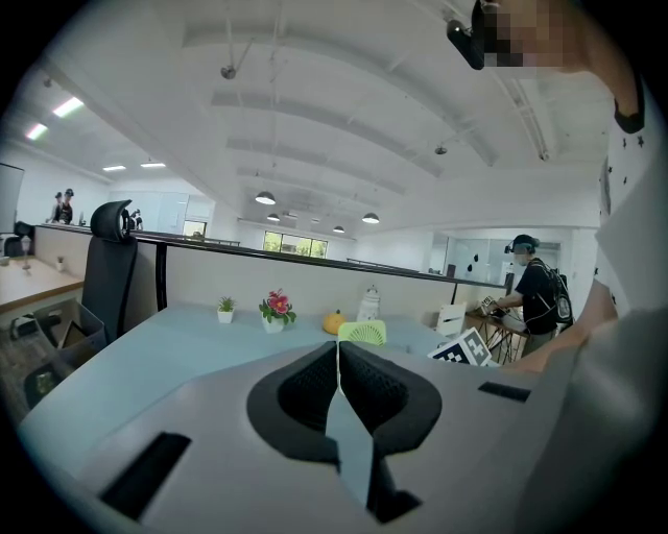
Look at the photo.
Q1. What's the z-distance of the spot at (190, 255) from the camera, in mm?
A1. 512 millimetres.

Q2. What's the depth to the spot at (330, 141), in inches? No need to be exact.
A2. 118 inches.

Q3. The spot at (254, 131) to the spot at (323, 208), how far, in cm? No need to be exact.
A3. 368 centimetres.

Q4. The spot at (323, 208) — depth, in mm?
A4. 6008 millimetres.

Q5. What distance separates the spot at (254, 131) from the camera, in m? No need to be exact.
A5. 2.65 metres.

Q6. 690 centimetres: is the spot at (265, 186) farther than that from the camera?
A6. No.

